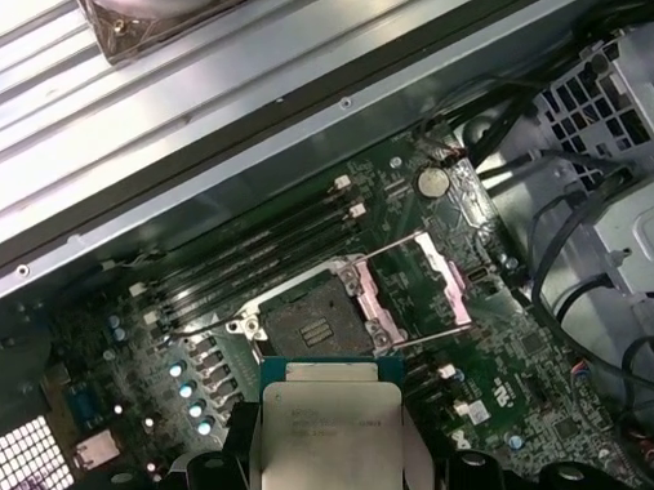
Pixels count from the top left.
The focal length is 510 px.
- Checking: how far is the thin locking lever @ (427, 339) from the cpu cover @ (432, 284)? Use a full sentence.
- The direct distance between the thin locking lever @ (427, 339) and the cpu cover @ (432, 284) works out to 0.048 m.
- Which is the more faraway one, the spot at (355, 446) or the spot at (177, 222)? Use a full sentence.
- Of the spot at (355, 446) and the spot at (177, 222), the more distant from the viewpoint is the spot at (177, 222).
- The thin locking lever @ (427, 339) — depth? Use a full sentence.
- Looking through the camera, the thin locking lever @ (427, 339) is about 0.306 m away.
- Quick one: the spot at (36, 230) or the cpu cover @ (432, 284), which is farther out from the camera? Use a full sentence.
- Of the pair the cpu cover @ (432, 284) and the spot at (36, 230), the one farther out is the cpu cover @ (432, 284).
- Compute the depth of the spot at (374, 200) in camera coordinates. Use a full sentence.
- The depth of the spot at (374, 200) is 0.342 m.
